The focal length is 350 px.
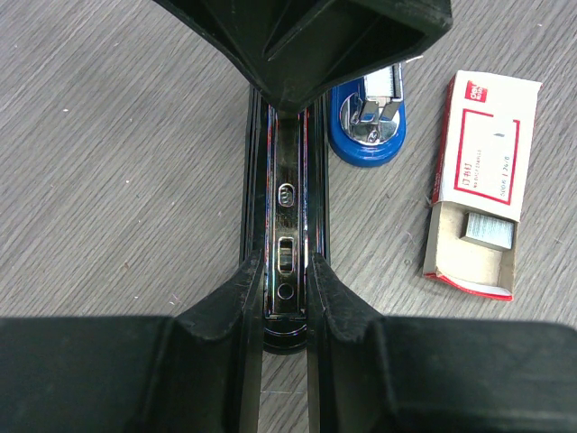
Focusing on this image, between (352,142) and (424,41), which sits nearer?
(424,41)

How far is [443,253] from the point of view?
0.15m

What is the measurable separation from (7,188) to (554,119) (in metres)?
0.28

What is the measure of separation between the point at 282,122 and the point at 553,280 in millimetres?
142

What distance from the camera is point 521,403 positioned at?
0.096 ft

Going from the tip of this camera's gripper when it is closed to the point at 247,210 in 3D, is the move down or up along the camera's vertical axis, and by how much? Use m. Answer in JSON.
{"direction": "up", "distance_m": 0.020}

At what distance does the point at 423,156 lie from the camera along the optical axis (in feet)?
0.57

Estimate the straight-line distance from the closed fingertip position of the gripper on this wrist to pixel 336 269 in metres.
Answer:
0.03

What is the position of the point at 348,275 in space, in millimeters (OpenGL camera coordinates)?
(27, -26, -162)

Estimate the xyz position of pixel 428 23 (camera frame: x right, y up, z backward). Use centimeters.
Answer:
(2.7, 3.7, -6.7)

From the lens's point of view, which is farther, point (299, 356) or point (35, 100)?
point (35, 100)

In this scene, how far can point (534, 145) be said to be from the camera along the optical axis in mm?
173

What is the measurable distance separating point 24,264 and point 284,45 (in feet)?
0.52

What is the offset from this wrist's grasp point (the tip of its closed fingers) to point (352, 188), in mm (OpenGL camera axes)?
(33, 31, -21)

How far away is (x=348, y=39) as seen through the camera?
0.10m

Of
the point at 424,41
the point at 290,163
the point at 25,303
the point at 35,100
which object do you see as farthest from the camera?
the point at 35,100

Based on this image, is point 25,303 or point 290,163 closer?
point 290,163

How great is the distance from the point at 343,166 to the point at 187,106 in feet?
0.28

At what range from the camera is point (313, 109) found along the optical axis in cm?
14.9

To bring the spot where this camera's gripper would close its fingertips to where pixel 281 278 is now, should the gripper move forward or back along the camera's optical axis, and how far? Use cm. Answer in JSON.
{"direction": "back", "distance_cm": 1.8}

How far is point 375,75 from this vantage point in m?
0.15

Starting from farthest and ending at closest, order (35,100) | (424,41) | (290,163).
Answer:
(35,100)
(290,163)
(424,41)

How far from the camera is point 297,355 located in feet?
0.51

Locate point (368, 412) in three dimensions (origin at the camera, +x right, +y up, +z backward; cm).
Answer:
(0.8, -2.0, -3.7)

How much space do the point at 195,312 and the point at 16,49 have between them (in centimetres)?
20.0

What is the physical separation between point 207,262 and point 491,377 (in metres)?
0.14

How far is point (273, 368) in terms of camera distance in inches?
6.08
